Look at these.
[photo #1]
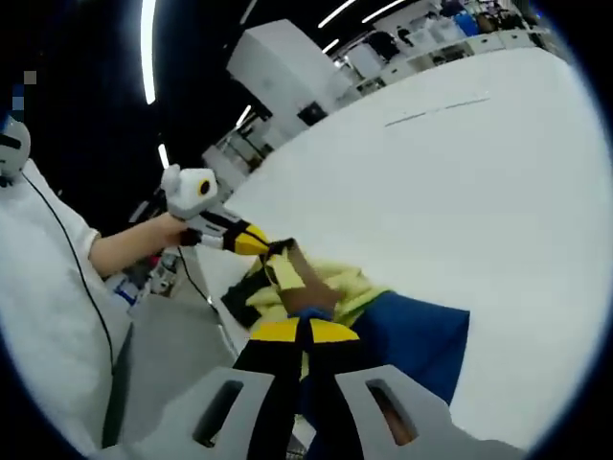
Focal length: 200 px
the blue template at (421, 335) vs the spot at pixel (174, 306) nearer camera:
blue template at (421, 335)
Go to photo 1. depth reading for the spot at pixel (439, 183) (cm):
20
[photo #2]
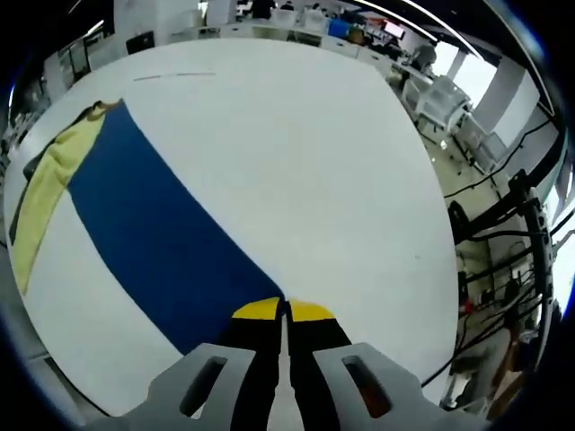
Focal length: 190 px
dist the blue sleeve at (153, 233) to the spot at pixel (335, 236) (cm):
16
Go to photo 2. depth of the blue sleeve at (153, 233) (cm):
13
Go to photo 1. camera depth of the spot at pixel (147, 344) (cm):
22
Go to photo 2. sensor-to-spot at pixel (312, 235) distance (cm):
16
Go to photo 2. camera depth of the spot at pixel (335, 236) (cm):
16
